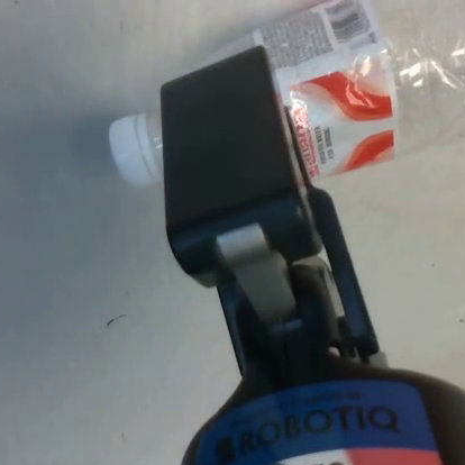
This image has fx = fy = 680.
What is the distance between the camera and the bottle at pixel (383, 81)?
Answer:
Around 10.5 inches.
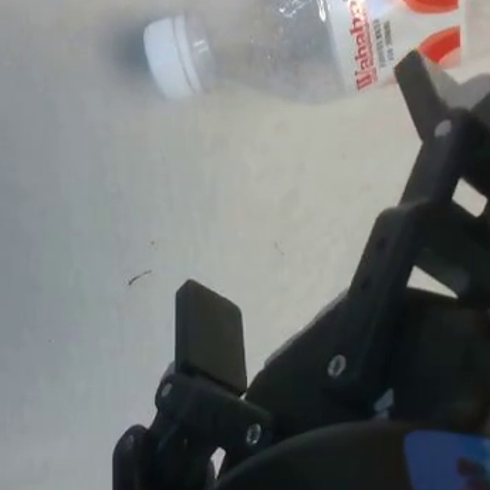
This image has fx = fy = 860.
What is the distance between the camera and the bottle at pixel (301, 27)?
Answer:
Around 12.8 inches.
